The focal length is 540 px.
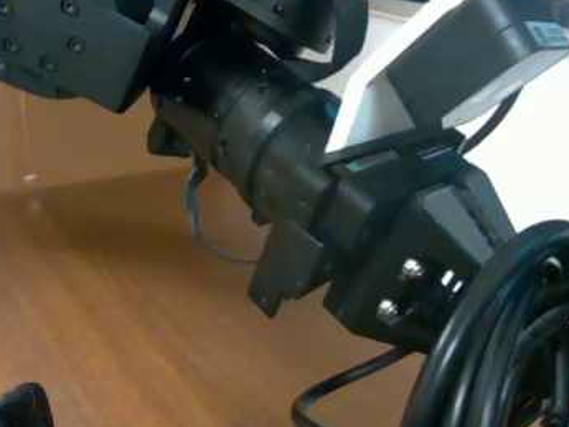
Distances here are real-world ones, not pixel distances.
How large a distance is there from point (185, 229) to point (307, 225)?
0.740 meters

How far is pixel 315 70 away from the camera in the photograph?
9.25 inches

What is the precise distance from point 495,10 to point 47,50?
0.162 metres

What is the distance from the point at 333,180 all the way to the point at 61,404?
1.535 ft

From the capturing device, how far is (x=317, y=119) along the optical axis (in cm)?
20.6

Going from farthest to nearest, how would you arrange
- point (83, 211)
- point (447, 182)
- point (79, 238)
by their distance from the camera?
point (83, 211) > point (79, 238) > point (447, 182)

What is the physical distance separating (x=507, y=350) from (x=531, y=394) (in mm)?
69

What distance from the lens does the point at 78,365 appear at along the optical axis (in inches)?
22.92

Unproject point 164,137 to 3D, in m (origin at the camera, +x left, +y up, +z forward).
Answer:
(0.056, 0.035, 0.256)

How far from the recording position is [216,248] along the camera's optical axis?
2.607 ft

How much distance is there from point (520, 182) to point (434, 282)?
0.561 meters

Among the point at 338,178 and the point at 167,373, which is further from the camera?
the point at 167,373

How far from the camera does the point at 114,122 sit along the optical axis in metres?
1.008

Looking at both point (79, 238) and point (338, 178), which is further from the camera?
point (79, 238)

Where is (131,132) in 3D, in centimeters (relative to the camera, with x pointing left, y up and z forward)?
(28.7, 15.2, 103.2)

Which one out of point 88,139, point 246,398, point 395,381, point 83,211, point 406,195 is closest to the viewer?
point 406,195

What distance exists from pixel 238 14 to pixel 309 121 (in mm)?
60

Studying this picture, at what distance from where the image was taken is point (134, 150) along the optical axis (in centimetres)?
104.9

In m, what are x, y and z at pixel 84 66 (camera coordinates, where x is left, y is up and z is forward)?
(0.077, 0.057, 0.213)

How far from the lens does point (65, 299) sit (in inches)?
26.98

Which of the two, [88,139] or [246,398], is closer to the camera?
[246,398]

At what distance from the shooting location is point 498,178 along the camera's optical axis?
706 mm

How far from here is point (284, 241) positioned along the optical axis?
0.601 feet
